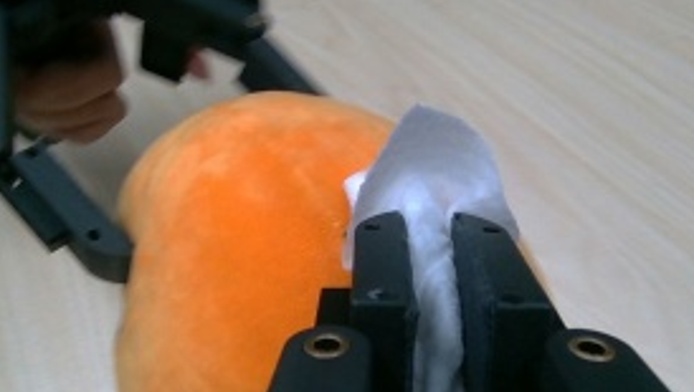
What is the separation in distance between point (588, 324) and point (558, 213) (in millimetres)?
57

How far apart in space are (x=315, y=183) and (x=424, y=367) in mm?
54

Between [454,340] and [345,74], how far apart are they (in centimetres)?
26.5

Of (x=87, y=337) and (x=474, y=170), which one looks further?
(x=87, y=337)

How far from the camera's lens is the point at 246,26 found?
7.39 inches

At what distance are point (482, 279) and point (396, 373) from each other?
0.018 metres

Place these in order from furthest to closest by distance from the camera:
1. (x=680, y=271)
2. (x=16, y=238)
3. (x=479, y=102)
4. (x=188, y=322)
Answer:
(x=479, y=102) → (x=16, y=238) → (x=680, y=271) → (x=188, y=322)

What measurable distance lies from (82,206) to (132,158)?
0.158m

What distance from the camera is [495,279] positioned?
0.252 feet

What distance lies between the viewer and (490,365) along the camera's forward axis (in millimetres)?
72

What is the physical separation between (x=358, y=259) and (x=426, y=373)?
0.067 feet

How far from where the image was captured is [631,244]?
0.235 metres

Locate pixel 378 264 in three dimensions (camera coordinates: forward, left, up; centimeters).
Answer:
(8.2, -0.5, -1.0)

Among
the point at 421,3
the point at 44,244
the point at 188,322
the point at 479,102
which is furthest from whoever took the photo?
the point at 421,3

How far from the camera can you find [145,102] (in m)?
0.328

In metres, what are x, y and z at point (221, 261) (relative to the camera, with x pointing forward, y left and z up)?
(0.116, 0.026, -0.014)

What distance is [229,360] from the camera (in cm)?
10.5

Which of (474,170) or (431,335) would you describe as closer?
(431,335)

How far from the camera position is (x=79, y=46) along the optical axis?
8.16 inches

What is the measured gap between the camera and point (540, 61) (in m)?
0.326

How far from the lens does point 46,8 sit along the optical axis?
0.592 ft

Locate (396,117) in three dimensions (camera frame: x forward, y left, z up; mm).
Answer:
(301, -27, 43)

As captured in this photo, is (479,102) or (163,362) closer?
(163,362)
